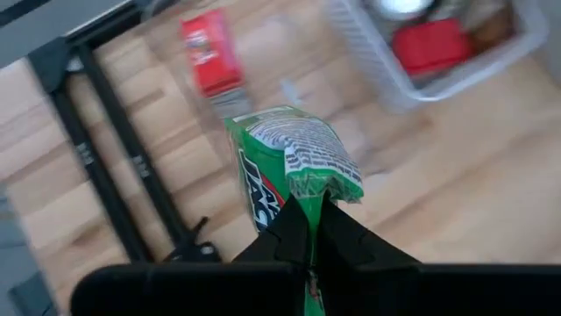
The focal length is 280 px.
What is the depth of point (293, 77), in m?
0.366
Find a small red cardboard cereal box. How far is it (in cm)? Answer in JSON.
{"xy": [216, 66], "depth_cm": 23.4}
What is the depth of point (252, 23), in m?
0.374
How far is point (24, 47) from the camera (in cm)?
35.5
